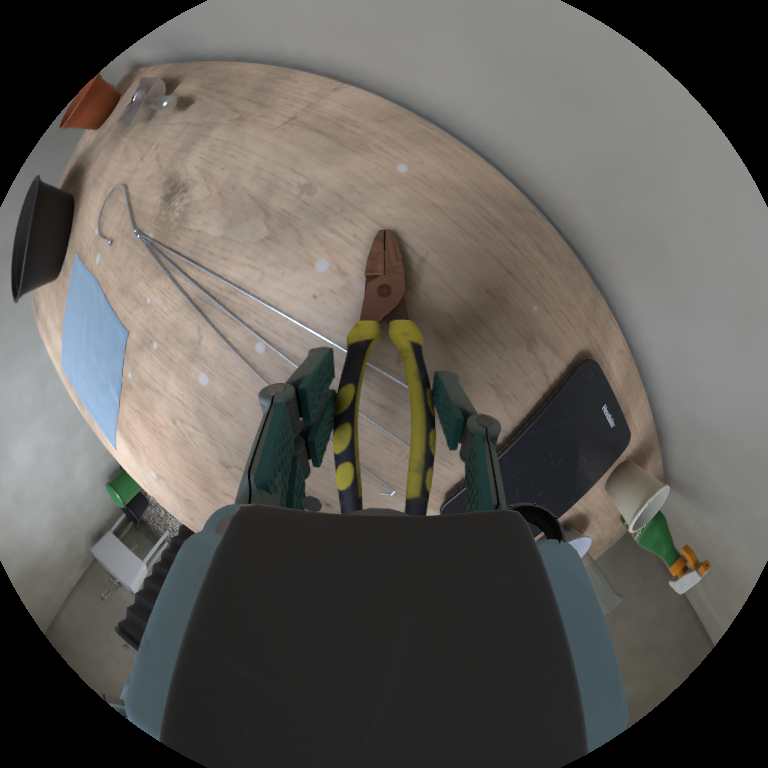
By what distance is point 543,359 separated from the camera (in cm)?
19.6

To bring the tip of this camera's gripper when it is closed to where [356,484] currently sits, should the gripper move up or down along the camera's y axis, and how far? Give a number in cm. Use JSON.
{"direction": "down", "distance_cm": 5.1}

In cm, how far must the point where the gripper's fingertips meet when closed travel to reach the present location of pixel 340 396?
2.7

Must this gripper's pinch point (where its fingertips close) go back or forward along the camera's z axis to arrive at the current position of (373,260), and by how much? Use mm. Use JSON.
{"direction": "forward", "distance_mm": 22}

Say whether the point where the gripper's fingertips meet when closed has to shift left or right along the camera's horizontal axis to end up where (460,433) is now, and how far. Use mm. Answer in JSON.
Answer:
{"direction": "right", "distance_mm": 33}

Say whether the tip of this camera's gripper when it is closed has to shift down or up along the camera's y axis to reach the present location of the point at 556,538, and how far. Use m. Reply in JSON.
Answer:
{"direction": "down", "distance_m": 0.024}

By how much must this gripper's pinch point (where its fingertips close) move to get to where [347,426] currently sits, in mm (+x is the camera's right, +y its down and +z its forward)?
(-21, 16, 9)

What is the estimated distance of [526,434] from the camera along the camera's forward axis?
20.0 cm

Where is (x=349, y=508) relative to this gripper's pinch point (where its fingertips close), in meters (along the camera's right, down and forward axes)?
(-0.020, 0.065, 0.003)

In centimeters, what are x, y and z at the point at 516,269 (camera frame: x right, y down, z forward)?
(10.7, -9.2, 17.1)

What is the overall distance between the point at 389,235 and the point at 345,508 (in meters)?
0.180

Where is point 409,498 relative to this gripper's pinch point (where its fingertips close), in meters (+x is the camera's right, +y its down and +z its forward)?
(0.015, 0.058, 0.003)

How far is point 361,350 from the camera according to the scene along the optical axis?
0.480 ft

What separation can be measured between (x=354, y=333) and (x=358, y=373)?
0.078 feet

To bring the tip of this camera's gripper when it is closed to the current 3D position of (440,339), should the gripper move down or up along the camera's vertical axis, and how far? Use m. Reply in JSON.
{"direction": "up", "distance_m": 0.042}

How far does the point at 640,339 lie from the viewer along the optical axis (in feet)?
0.534

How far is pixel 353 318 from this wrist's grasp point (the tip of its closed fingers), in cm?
8.3

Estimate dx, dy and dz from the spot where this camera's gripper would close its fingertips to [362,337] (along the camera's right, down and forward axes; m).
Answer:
(-0.012, -0.035, 0.014)

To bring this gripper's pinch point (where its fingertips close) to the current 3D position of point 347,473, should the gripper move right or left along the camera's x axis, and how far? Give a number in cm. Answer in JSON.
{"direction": "left", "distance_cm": 2.1}
